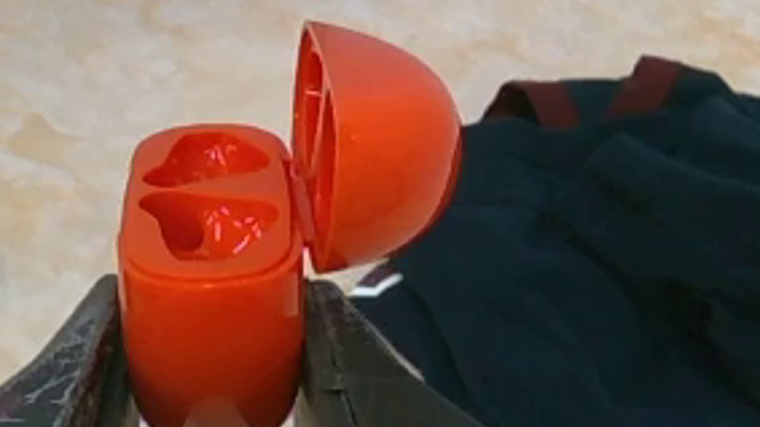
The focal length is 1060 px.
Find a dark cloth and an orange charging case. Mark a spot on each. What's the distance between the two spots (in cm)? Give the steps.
Dark cloth: at (678, 277), depth ~ 35.9 cm
Orange charging case: at (224, 210), depth ~ 12.5 cm
Offset across the image ~ 15.2 cm
Depth offset = 35.9 - 12.5 = 23.4 cm
Total distance = sqrt(offset across the image**2 + depth offset**2) = sqrt(15.2**2 + 23.4**2) = 27.9 cm
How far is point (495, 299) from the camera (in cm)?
36.8
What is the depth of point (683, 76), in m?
0.442
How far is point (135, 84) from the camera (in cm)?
51.2
